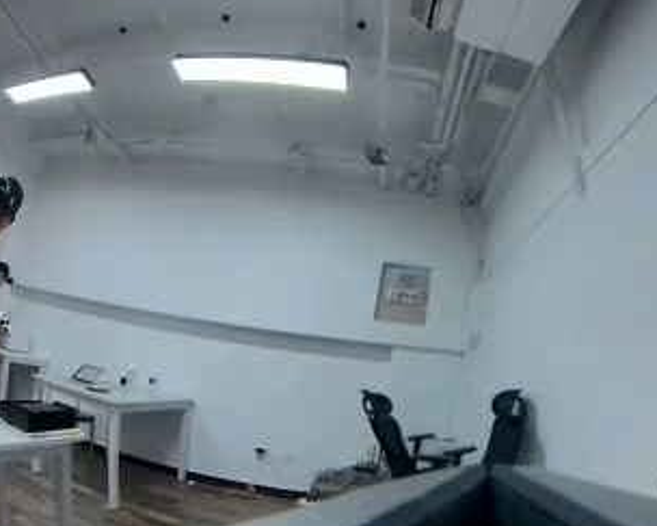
Q: Compare the depth of the spot at (219, 405) and the spot at (260, 165); which is closer to the camera?
A: The spot at (219, 405)
Q: nearer the camera? the spot at (506, 211) or the spot at (379, 371)
A: The spot at (506, 211)
Q: Relative to the camera, is the spot at (357, 161) nearer than the spot at (483, 314)? Reply YES or NO.
A: NO
Q: What distance is the spot at (448, 343) from the camera at?
A: 8.5 feet
Q: Give the 3D distance separating the spot at (260, 165) and the spot at (357, 161).
A: 3.6 feet
